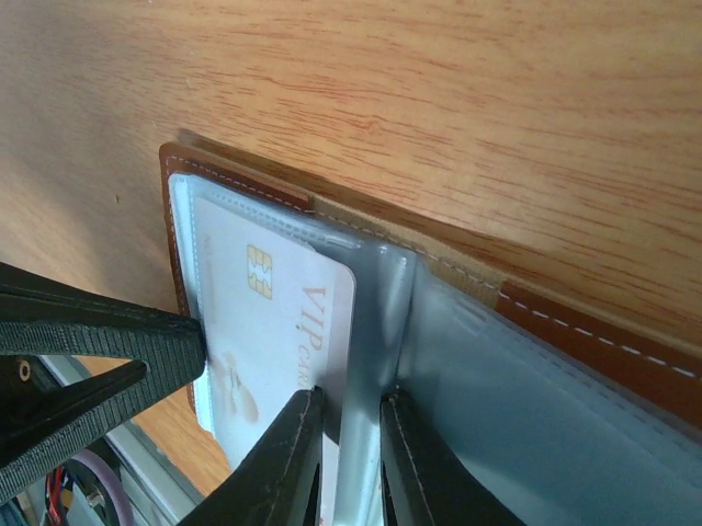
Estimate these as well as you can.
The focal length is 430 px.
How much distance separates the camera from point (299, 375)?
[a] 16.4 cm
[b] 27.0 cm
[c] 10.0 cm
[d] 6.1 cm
c
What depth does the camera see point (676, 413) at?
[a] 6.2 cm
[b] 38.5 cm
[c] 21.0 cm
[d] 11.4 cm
a
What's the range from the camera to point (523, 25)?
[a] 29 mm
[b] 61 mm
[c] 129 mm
b
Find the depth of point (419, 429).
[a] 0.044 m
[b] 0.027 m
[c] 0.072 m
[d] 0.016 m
c
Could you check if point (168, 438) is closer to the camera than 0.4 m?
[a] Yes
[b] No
a
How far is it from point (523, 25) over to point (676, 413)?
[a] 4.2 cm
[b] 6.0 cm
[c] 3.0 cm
b
